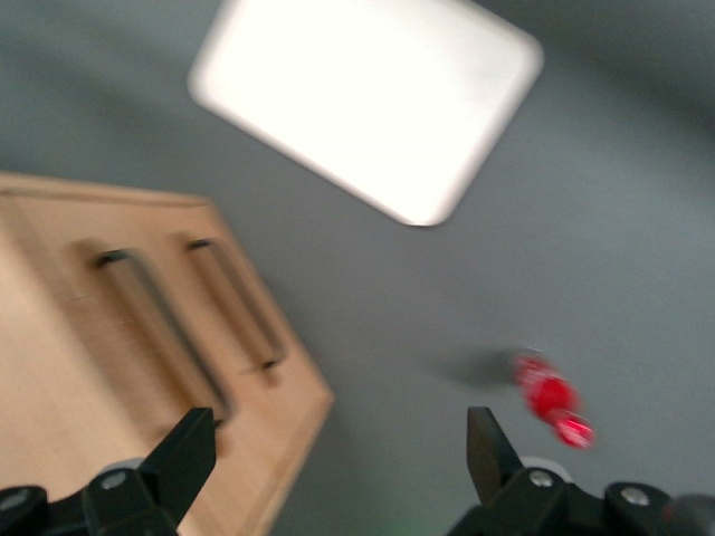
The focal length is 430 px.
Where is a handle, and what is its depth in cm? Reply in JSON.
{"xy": [225, 284], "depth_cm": 51.1}
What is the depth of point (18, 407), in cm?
24.8
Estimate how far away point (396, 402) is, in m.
0.625
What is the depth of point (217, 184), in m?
0.616
